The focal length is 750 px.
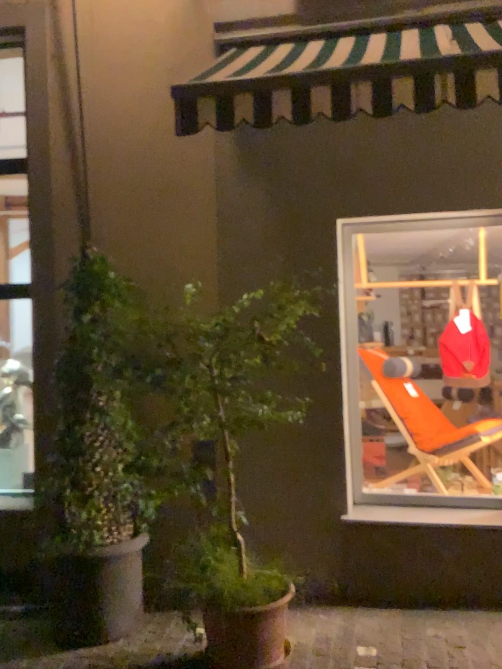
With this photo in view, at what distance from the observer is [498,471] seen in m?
4.56

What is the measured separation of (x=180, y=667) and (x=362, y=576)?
122cm

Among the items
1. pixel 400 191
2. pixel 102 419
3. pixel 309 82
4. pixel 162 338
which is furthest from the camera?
pixel 400 191

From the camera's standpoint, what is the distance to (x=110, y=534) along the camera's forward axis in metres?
3.98

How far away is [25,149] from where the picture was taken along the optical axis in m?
4.81

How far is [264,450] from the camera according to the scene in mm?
4546

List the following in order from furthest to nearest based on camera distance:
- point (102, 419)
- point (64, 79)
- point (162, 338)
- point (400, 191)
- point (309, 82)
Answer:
point (64, 79) → point (400, 191) → point (102, 419) → point (162, 338) → point (309, 82)

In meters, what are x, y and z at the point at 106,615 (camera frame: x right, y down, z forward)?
(-0.78, 1.51, 4.17)

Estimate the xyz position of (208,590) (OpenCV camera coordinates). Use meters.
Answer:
(-0.20, 1.19, 3.59)

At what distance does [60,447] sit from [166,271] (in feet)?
3.97

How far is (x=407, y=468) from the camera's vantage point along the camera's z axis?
4854mm

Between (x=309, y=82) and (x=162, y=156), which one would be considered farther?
(x=162, y=156)

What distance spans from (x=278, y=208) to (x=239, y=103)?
1.35 m

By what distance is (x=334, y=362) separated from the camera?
4.62m

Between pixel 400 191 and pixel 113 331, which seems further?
pixel 400 191

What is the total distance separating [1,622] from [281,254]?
8.75ft

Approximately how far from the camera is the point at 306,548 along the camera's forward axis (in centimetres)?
456

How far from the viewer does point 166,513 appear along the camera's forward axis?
3.78 m

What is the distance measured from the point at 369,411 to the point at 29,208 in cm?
253

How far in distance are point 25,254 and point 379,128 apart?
241cm

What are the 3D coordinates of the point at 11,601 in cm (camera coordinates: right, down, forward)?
(-146, 162, 470)

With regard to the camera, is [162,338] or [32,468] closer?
[162,338]

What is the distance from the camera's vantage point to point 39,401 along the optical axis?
15.8 ft
